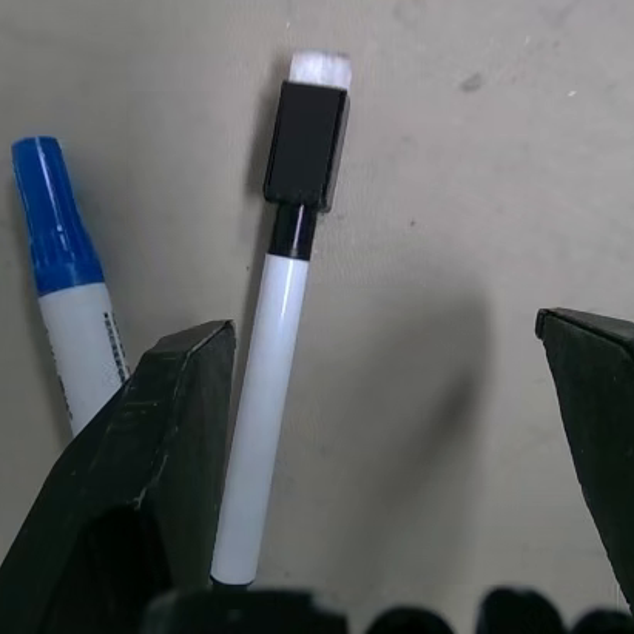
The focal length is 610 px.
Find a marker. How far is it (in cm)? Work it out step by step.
Location: (74, 301)
Endpoints: (38, 289), (102, 272)
Size in pixels = sqrt((102 - 38)^2 + (289 - 272)^2) = 66 px
Real size ≈ 1.2 cm
Distance = focal length * real size / size in pixels = 610 * 1.2 / 66 = 11.1 cm
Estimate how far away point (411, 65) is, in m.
0.123
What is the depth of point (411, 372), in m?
0.123
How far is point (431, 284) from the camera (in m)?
0.123
